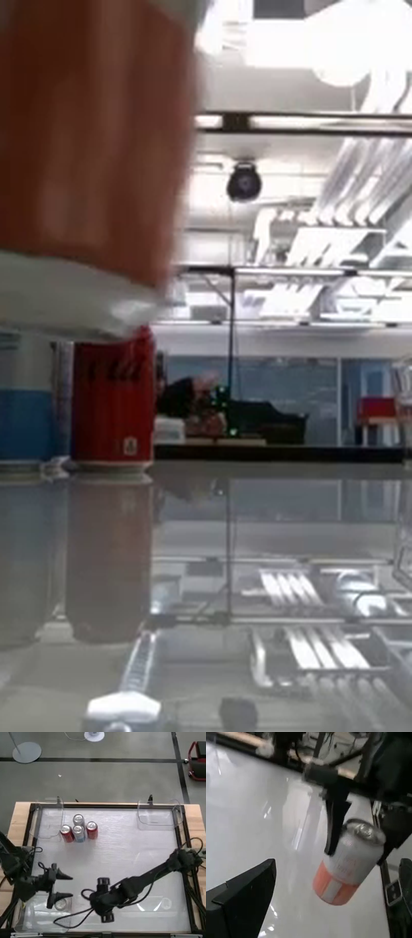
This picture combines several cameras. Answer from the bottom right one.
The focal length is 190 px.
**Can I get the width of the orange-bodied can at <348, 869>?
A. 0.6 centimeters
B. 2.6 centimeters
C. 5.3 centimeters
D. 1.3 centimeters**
C. 5.3 centimeters

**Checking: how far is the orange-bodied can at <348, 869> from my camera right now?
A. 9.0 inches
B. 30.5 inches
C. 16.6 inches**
A. 9.0 inches

